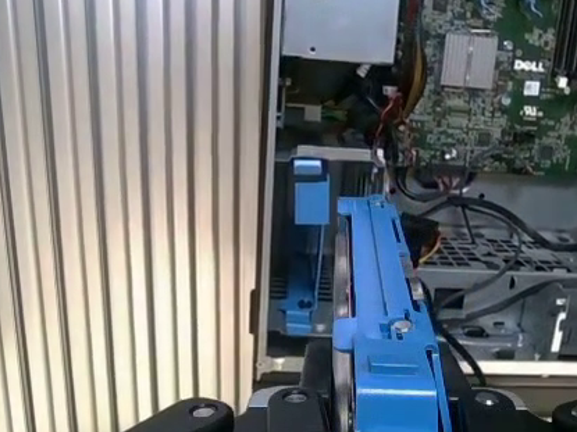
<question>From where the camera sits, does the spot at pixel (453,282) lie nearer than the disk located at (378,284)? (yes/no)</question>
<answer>No.</answer>
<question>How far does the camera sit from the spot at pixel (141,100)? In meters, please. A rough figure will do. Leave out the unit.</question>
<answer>0.48</answer>
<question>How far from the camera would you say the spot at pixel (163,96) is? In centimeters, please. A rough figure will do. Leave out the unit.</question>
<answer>48</answer>
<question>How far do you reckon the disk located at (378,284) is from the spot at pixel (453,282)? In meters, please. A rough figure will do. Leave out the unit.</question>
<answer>0.27</answer>
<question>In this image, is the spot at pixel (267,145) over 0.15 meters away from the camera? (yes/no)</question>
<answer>Yes.</answer>
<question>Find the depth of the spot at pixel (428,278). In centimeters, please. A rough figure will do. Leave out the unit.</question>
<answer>41</answer>
